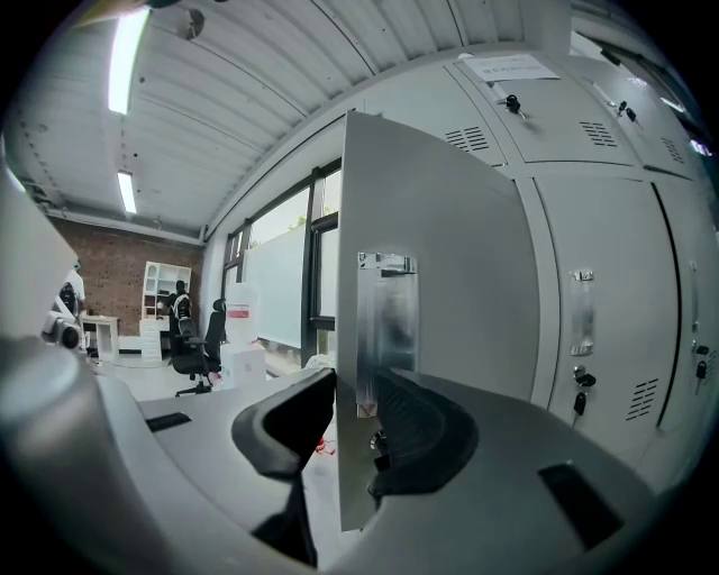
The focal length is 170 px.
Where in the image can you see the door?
(451, 281)

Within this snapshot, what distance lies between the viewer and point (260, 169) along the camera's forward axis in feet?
5.189

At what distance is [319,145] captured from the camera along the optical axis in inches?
50.79

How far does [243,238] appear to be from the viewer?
8.114 feet

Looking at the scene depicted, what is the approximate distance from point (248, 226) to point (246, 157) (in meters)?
1.174

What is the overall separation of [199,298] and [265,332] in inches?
103.46

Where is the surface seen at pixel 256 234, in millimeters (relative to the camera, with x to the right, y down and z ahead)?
(-1555, -753, 2339)

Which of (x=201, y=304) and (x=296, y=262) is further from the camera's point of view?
(x=201, y=304)

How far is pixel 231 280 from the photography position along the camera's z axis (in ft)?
8.607

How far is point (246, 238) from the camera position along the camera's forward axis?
2.468 m

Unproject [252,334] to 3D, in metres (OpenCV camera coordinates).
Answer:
(-0.820, 0.399, 1.167)

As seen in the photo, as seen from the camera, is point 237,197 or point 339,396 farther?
point 237,197

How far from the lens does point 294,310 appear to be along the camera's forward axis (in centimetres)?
159.9

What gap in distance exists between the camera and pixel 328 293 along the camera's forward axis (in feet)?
4.480

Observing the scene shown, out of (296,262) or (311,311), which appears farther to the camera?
(296,262)

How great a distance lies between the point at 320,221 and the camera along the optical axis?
1.412 m

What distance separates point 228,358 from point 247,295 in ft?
1.644

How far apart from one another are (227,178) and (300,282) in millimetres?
2003
